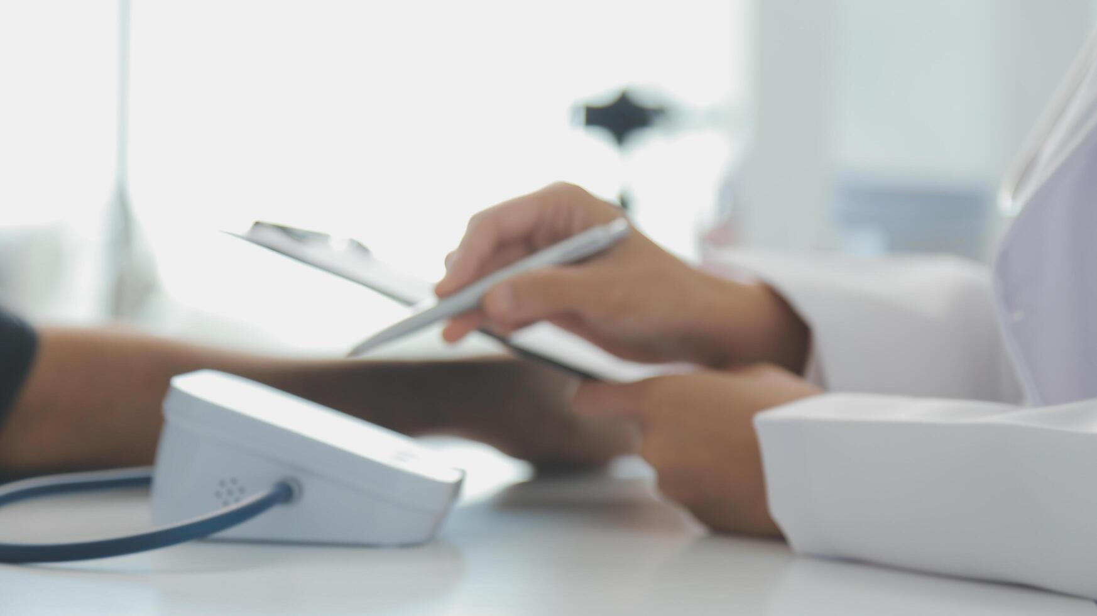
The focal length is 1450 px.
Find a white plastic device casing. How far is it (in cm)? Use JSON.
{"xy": [302, 451], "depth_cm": 57.1}
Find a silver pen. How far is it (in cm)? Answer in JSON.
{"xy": [491, 280], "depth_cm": 65.2}
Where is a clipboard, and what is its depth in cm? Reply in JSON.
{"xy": [420, 291], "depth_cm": 67.8}
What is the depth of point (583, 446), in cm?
83.2
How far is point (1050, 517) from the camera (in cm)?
52.4
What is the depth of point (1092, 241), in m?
0.570
